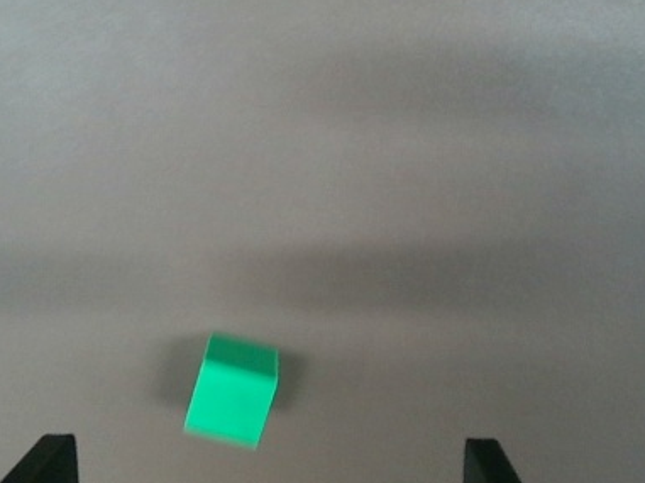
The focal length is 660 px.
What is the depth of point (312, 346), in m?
0.325
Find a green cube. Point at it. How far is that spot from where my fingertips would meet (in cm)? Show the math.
Where the fingertips would meet: pixel (272, 479), depth ≈ 16.4 cm
Green cube: pixel (237, 375), depth ≈ 29.8 cm
Forward = object depth − fingertip depth = 29.8 − 16.4 = 13.4 cm
Right of the fingertips ≈ -2.4 cm
Down from the fingertips ≈ 0.3 cm
Total distance = √(forward² + right² + down²) = √(13.4² + (-2.4)² + 0.3²) = 13.6 cm
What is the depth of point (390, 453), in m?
0.340
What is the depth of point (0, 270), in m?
0.309
